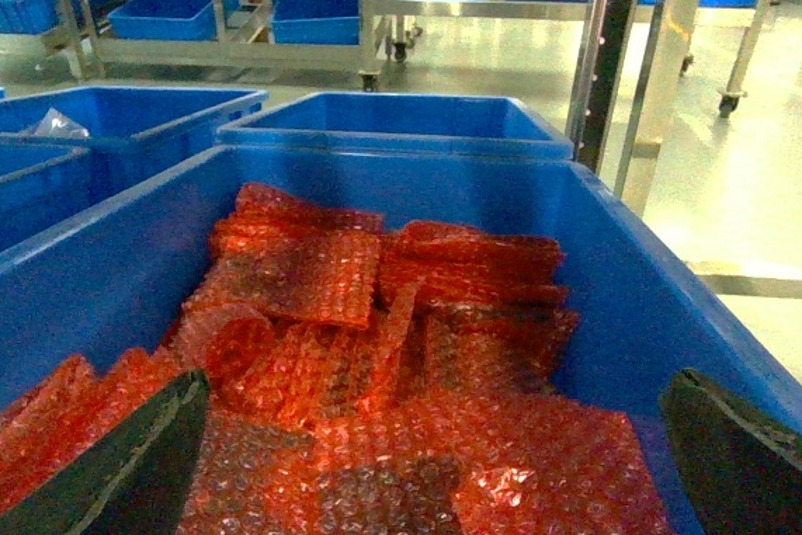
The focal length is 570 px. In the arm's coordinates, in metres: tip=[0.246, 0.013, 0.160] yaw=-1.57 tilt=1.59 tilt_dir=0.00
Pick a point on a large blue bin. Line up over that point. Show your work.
Large blue bin: pixel (673, 327)
Spot straight below the gripper: below the image
Offset right in the image ≈ 0.132 m
Offset up in the image ≈ 0.148 m
Image right, in the arm's axes = (cos(yaw), sin(yaw)) = (cos(-1.57), sin(-1.57)) = (0.001, -1.000)
Image up, in the arm's axes = (-sin(yaw), cos(yaw)) = (1.000, 0.001)
Move = offset right * image right + offset up * image up = 0.132 * (0.001, -1.000) + 0.148 * (1.000, 0.001) = (0.148, -0.132) m
New position = tip + move = (0.246, 0.013) + (0.148, -0.132) = (0.394, -0.119) m
Distance to move = sqrt(0.148^2 + (-0.132)^2) = 0.198 m
Lined up before moving (within 0.02 m)? 0.198 >= 0.02, so no
